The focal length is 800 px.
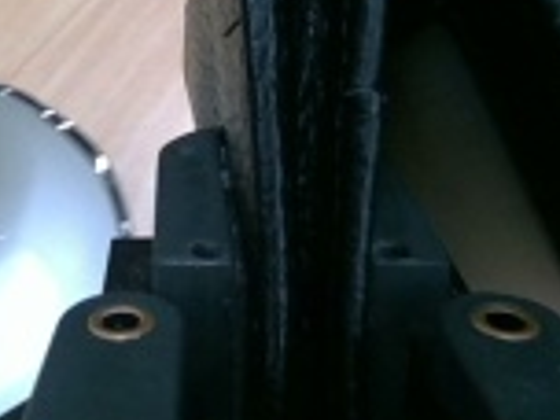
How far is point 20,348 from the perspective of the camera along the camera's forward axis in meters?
0.322

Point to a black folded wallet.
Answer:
(344, 1)

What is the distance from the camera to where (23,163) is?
0.314 meters

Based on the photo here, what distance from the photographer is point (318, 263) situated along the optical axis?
0.082 metres

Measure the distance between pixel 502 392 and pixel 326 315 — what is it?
0.066 ft

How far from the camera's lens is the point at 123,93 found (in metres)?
0.393

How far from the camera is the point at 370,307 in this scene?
80mm

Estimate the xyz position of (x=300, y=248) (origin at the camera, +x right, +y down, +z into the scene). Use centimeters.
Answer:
(0.2, 0.4, 8.3)

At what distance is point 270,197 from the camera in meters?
0.082

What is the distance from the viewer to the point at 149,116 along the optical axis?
0.390 m

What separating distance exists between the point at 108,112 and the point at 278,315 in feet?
1.062

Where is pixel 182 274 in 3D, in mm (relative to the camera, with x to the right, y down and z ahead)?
(-10, 6, 79)

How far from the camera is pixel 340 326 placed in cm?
7.9
